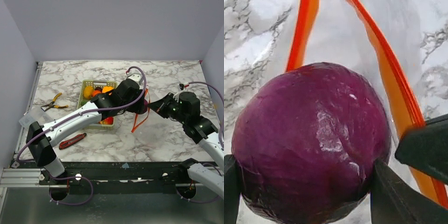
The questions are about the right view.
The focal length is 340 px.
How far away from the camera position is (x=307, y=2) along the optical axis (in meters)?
0.143

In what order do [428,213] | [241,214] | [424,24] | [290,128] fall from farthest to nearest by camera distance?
[424,24]
[241,214]
[290,128]
[428,213]

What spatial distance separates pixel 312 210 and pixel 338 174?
0.057 feet

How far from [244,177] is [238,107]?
0.238 metres

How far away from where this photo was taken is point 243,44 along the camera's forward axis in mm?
366

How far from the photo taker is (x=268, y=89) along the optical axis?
0.452ft

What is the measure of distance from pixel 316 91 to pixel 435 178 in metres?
0.059

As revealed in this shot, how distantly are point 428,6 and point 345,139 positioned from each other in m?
0.376

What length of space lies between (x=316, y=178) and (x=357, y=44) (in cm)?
30.4

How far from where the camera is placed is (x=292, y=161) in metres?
0.124

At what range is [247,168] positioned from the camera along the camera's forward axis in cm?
13.0

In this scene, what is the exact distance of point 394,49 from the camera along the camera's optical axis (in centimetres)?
43.2

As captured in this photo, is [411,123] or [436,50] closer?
[411,123]

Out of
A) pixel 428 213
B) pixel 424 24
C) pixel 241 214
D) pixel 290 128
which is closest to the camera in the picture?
pixel 428 213

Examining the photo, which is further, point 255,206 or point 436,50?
point 436,50

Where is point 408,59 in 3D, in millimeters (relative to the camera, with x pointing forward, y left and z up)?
(438, -91, 66)

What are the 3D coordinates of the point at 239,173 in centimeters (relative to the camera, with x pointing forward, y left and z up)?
(13.4, 3.9, -2.5)

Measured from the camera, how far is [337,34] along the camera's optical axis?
405 mm

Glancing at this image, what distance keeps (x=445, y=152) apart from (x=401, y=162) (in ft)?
0.060

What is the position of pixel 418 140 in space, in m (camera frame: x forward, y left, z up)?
(0.138, -0.033, -0.011)

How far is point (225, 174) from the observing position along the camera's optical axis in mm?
117

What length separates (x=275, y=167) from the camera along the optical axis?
125 millimetres

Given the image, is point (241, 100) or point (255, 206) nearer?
point (255, 206)
